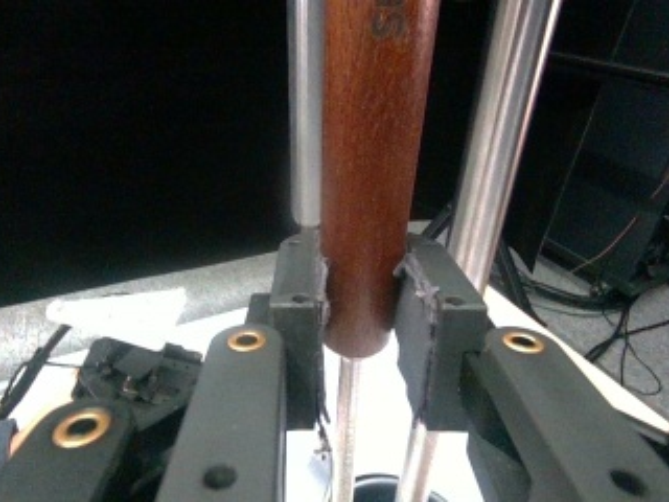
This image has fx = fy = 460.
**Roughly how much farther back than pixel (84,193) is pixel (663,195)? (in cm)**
20.2cm

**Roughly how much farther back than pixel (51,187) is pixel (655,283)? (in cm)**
56.0cm

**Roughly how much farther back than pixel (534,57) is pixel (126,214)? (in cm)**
104.2cm

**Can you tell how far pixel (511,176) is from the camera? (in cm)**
15.2cm

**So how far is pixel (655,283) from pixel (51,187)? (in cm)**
188.5cm

